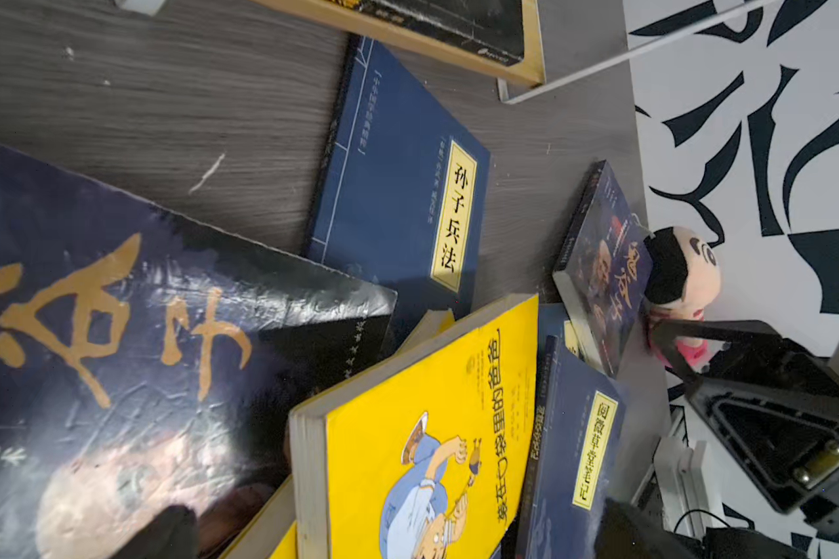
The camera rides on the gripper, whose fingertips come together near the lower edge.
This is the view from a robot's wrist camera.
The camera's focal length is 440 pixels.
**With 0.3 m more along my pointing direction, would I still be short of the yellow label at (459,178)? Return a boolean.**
false

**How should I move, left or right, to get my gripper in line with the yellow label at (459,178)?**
right

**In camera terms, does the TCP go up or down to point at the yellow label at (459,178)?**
up

